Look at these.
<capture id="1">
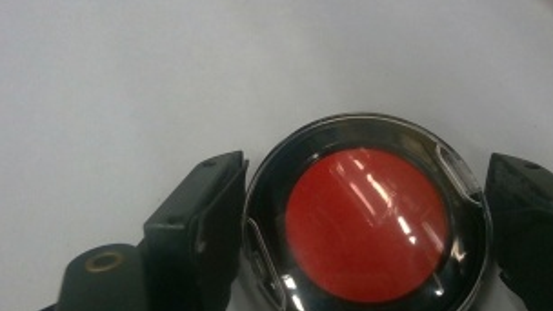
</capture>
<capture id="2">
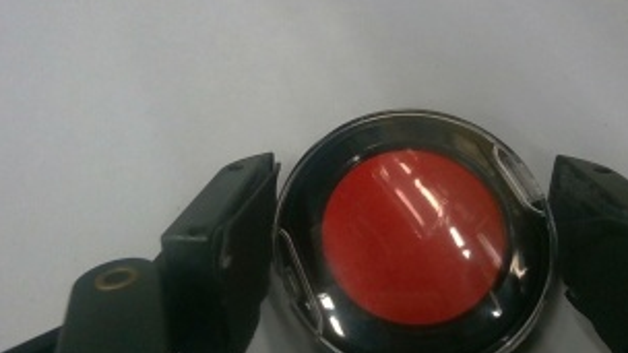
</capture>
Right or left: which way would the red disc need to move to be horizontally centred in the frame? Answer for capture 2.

Left.

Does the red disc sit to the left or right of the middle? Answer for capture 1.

Right.

